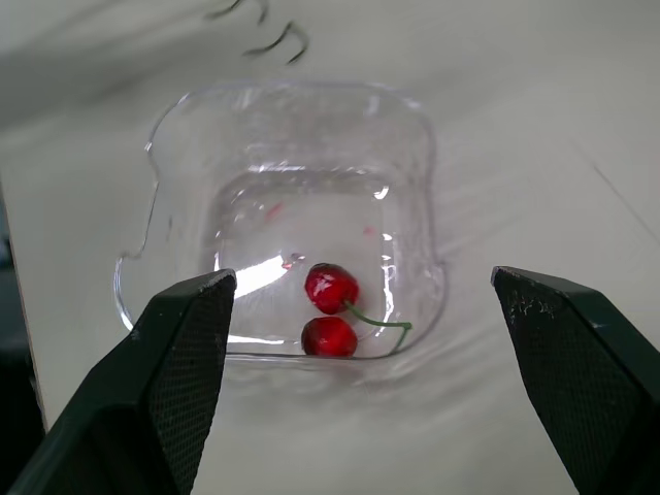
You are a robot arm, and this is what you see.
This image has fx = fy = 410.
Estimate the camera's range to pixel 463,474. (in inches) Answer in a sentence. Pixel 463,474 sits 7.8in from the camera.
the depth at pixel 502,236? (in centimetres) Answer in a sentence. Looking through the camera, pixel 502,236 is about 26.0cm away.
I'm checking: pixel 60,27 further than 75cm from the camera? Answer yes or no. No
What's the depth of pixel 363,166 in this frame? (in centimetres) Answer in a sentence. In camera coordinates, pixel 363,166 has a depth of 28.2cm.
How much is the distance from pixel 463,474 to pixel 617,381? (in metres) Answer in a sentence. The segment joining pixel 463,474 and pixel 617,381 has a length of 0.169m.
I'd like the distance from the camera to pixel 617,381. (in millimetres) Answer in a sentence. Measured from the camera, pixel 617,381 is 60mm away.
